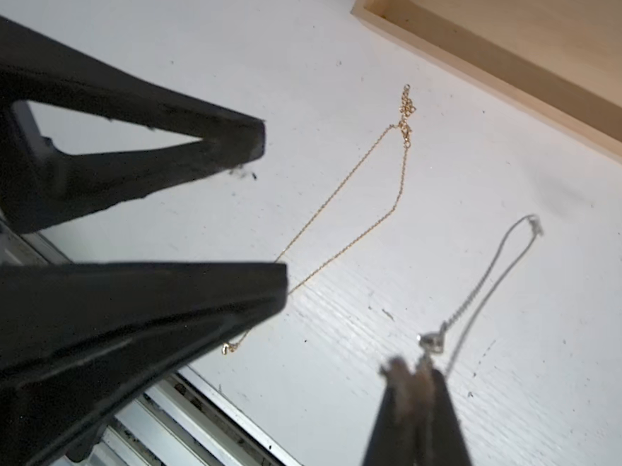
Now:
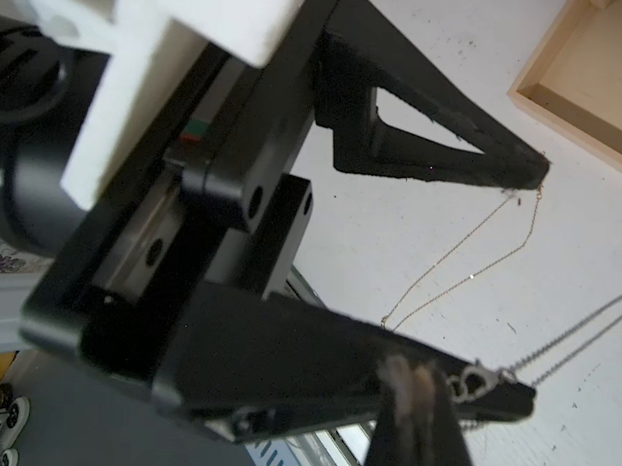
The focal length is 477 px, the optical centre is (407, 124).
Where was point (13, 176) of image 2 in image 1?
moved
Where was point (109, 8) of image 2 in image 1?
out of view
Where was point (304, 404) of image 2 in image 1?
moved
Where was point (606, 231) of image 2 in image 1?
[491, 177]
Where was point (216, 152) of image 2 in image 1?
moved
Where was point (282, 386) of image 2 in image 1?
moved
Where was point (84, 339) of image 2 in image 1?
moved
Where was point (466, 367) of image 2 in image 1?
moved
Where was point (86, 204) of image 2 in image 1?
out of view
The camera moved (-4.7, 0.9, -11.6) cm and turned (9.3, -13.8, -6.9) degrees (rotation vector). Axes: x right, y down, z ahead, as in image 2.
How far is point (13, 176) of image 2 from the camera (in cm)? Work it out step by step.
Match in image 1: it moved, so can't triangulate
Depth ≈ 11.2 cm
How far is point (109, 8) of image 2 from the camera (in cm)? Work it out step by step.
Match in image 1: out of view, so can't triangulate
Depth ≈ 6.3 cm
